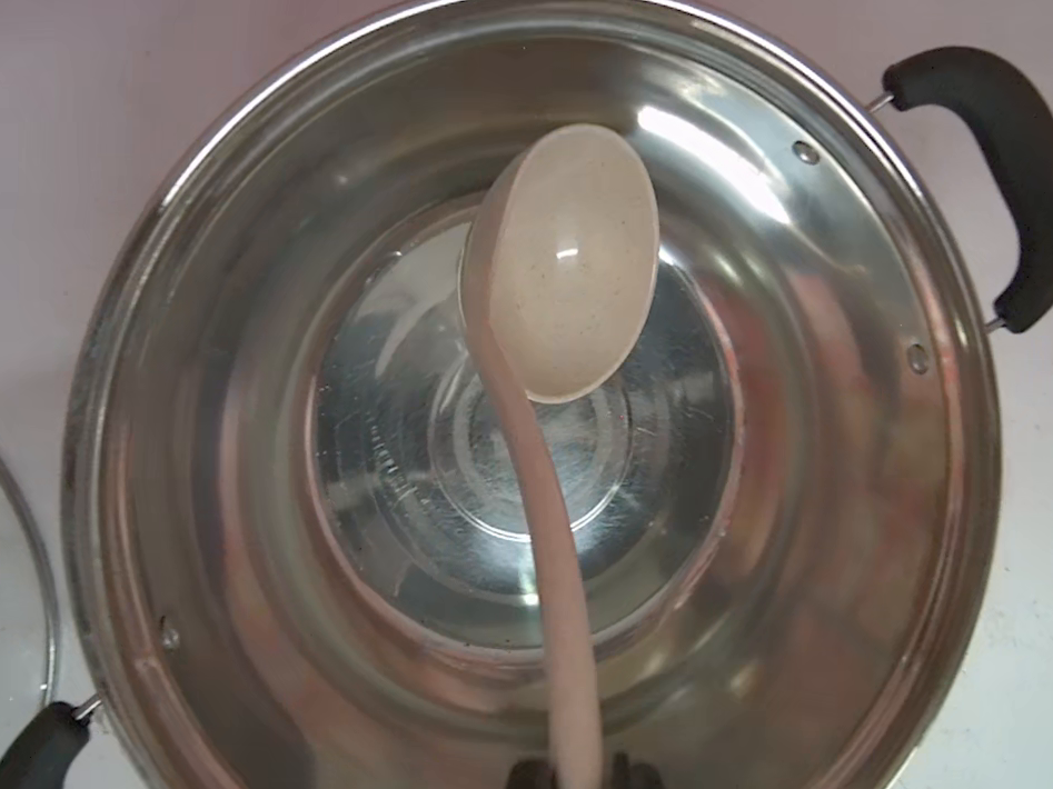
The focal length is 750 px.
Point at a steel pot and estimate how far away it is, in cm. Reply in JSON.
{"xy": [295, 543], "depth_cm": 27.6}
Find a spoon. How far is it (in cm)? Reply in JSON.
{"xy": [562, 242], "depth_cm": 26.3}
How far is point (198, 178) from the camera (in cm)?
18.6
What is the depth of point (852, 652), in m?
0.267
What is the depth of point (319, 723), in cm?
24.8
